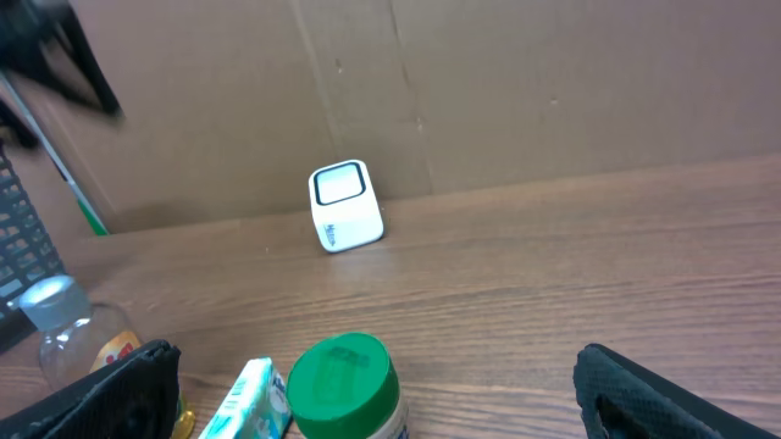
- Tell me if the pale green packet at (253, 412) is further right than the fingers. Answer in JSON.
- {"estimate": false}
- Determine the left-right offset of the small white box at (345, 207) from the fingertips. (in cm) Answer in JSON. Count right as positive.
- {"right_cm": -5.8}
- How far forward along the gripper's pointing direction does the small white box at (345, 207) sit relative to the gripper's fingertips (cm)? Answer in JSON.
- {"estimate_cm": 41.9}
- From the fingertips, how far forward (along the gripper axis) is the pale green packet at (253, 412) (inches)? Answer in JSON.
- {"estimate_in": 4.8}
